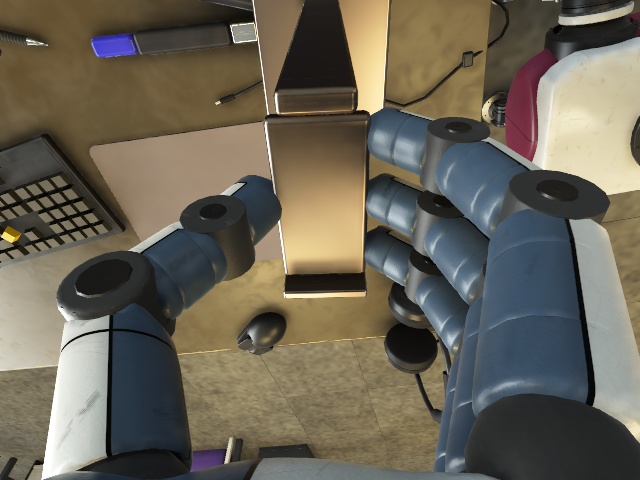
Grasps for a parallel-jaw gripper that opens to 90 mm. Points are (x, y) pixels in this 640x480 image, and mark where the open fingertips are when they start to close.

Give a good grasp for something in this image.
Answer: [[251, 313], [285, 333]]

